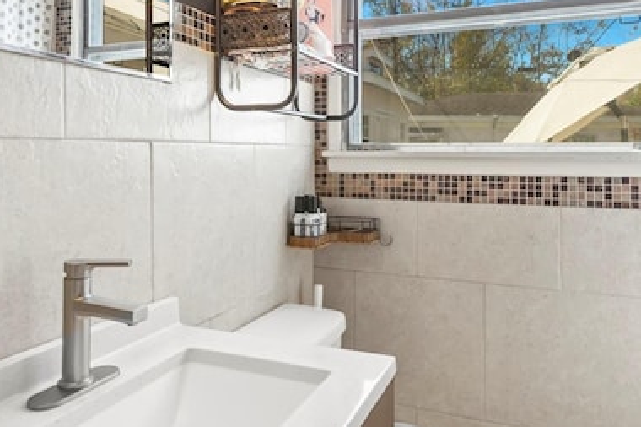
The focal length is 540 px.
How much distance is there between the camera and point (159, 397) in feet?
3.22

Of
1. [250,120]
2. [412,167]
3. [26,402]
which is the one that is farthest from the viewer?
[412,167]

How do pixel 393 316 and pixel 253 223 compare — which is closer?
pixel 253 223

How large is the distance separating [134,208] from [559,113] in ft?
4.11

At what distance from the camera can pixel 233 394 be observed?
994 mm

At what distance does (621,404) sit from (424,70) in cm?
119

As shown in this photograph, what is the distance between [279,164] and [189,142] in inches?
16.6

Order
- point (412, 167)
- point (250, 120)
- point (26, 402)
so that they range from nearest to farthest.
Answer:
point (26, 402) < point (250, 120) < point (412, 167)

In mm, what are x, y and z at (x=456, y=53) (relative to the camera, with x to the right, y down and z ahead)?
(454, -535, 1734)

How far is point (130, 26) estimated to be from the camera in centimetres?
108

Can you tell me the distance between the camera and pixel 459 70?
1736 mm

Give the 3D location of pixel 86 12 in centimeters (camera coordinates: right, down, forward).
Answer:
(-42, -36, 98)

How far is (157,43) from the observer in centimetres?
114

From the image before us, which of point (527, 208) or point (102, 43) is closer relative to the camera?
point (102, 43)

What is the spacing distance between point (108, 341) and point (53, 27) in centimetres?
56

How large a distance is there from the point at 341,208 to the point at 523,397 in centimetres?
83

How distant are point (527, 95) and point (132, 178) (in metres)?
1.21

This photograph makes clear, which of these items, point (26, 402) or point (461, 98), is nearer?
point (26, 402)

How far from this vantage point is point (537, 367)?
1618 mm

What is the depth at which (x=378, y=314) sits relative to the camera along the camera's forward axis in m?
1.83

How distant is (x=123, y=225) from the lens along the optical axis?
1079 mm

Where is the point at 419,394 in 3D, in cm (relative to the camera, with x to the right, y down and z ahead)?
(33, 59, 179)

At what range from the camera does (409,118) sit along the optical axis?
1.81 metres
